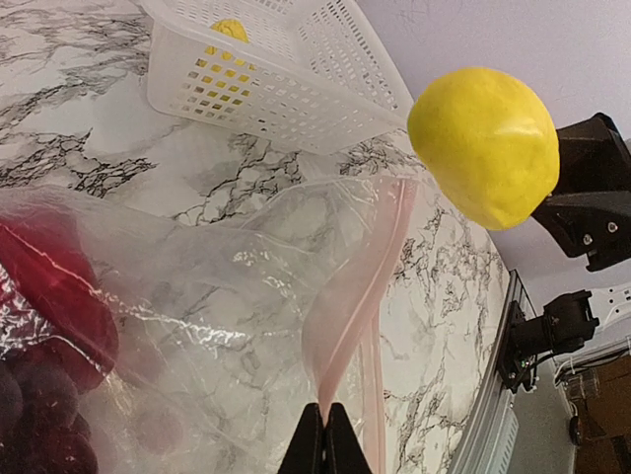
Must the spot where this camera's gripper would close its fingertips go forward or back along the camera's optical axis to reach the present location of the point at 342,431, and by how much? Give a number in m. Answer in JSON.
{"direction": "back", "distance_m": 0.019}

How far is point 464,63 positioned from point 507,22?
0.13m

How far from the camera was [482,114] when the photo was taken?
4.08 inches

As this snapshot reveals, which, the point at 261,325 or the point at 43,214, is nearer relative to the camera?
the point at 43,214

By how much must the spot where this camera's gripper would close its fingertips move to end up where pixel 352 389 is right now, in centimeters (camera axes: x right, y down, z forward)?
(2.3, 6.3, 15.3)

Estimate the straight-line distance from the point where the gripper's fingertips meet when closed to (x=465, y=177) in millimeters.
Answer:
99

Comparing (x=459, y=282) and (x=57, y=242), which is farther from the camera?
(x=459, y=282)

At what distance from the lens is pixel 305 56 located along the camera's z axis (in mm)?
414

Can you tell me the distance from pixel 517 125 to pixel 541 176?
2.9 centimetres

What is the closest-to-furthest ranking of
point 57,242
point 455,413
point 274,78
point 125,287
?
point 57,242, point 125,287, point 274,78, point 455,413

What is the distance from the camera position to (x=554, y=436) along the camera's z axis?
0.50 m

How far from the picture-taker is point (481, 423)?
344 millimetres

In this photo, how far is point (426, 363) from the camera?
0.32 meters

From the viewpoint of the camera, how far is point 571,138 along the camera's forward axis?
0.501ft

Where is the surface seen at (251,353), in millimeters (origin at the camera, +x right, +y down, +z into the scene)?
(-46, 72, 207)

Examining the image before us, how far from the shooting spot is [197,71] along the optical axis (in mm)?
188

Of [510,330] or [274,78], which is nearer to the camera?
[274,78]

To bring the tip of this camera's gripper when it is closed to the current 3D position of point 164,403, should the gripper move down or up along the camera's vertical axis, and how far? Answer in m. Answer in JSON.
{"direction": "down", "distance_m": 0.037}

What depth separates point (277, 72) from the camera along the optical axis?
18.1 cm

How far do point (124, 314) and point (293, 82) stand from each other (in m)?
0.18

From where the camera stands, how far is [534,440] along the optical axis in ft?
1.41

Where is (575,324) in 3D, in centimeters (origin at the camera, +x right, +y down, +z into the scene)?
(37.4, 11.9, 38.3)

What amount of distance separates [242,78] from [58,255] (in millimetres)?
158

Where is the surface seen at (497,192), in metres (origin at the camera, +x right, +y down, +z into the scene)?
(0.070, -0.020, 0.118)

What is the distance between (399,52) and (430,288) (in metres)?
0.54

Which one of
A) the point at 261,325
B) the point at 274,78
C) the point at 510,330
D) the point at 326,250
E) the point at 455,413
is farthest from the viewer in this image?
the point at 510,330

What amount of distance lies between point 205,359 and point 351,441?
0.14 m
